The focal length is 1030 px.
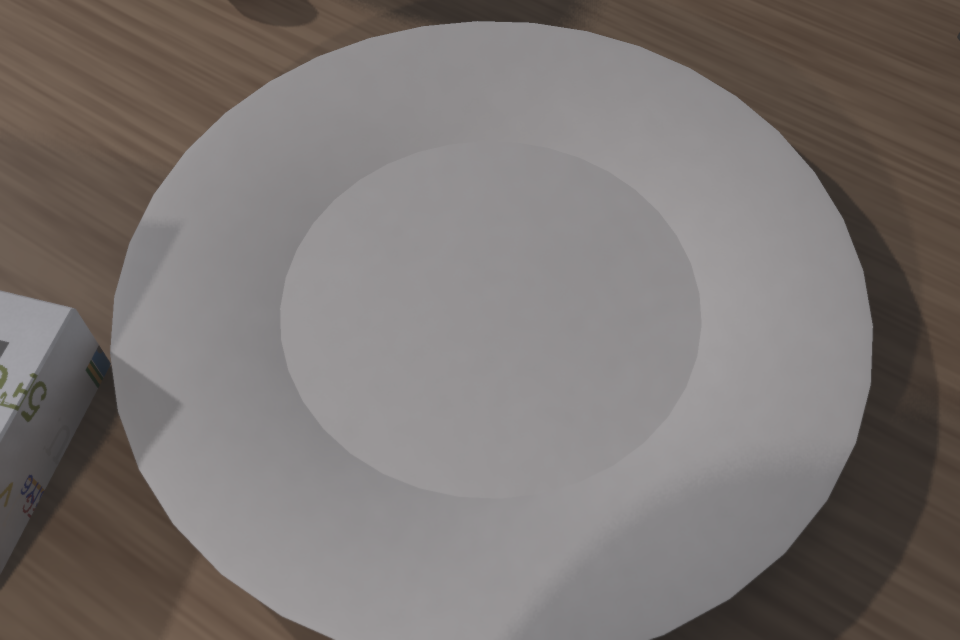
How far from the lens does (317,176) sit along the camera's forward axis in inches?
14.15

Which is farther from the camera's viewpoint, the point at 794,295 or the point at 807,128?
the point at 807,128

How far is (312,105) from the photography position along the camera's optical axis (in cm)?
37.0

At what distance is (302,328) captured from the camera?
33.1 centimetres

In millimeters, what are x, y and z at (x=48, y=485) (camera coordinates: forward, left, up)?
(308, 129, -49)

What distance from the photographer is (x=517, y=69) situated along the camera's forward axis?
38.0 cm

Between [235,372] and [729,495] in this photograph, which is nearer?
[729,495]

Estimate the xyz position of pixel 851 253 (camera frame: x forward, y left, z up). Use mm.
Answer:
(332, -120, 21)

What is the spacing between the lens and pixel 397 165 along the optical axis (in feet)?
1.201

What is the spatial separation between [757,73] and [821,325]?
0.397 feet

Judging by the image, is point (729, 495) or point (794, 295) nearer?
point (729, 495)

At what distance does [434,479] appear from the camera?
0.303 meters

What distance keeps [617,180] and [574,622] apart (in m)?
0.159

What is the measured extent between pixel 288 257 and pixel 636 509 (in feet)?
0.466

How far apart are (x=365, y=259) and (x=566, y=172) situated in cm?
7.8

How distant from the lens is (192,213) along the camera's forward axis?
345 mm

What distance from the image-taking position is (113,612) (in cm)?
28.8
